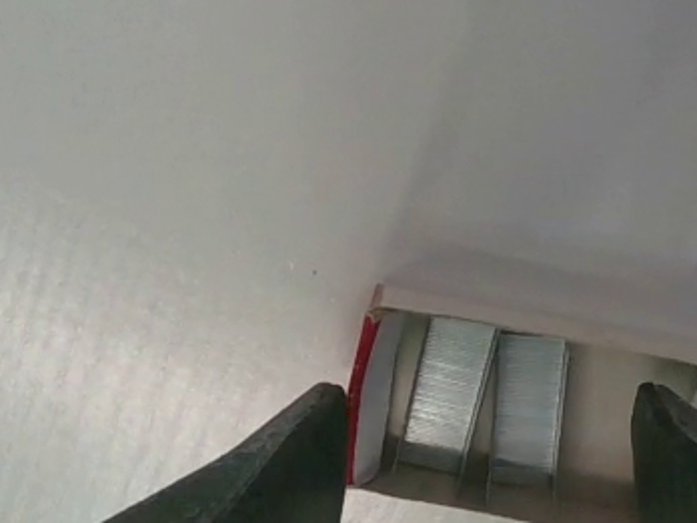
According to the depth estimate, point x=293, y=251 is 15 cm from the camera.
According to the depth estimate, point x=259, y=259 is 16 cm from the camera.
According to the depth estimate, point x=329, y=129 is 14 cm from the camera.
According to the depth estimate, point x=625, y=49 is 13 cm from the camera.
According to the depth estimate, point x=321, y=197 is 15 cm from the camera.
